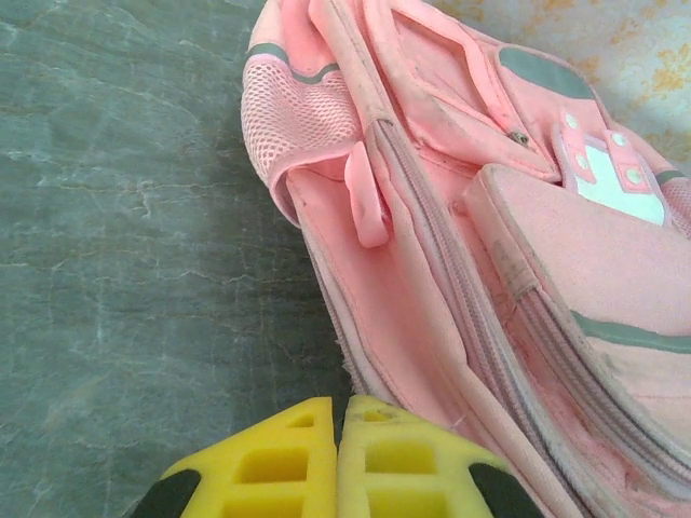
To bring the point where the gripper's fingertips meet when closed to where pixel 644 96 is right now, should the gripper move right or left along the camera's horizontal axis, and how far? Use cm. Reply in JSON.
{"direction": "right", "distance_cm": 30.5}

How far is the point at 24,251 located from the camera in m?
0.185

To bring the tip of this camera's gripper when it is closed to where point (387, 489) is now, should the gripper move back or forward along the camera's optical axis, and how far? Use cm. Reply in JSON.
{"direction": "back", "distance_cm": 3.5}

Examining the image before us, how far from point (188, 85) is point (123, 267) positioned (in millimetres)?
126

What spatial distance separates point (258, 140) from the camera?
15.1cm

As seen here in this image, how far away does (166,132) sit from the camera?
0.240m

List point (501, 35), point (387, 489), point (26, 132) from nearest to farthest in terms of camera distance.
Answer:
point (387, 489)
point (26, 132)
point (501, 35)

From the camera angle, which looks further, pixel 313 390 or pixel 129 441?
pixel 313 390

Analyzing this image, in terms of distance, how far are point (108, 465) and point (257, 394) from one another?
0.216ft

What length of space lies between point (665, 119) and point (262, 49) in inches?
18.03

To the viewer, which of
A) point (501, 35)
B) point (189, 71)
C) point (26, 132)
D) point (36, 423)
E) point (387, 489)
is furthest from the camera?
point (501, 35)

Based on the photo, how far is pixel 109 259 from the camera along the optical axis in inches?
7.83

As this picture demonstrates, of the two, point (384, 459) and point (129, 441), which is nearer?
point (384, 459)

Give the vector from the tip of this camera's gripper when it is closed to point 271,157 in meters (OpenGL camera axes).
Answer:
(-0.025, 0.071, -0.055)

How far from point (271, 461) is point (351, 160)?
0.355 ft

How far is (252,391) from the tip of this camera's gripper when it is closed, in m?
0.120

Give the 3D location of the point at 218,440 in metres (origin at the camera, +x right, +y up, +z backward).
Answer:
(-0.054, -0.080, -0.187)

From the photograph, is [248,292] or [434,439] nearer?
[434,439]

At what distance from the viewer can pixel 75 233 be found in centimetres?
19.7

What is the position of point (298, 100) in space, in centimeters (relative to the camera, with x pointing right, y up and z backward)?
(-1.7, 6.4, -16.9)

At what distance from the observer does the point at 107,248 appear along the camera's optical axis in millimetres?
200

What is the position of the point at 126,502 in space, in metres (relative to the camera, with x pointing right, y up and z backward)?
(-0.084, -0.095, -0.165)

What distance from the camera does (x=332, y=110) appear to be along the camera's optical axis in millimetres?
170

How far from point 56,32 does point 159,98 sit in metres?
0.064

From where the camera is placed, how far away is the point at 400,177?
0.156m

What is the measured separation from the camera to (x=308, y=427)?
0.075 meters

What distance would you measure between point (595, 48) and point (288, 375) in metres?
0.413
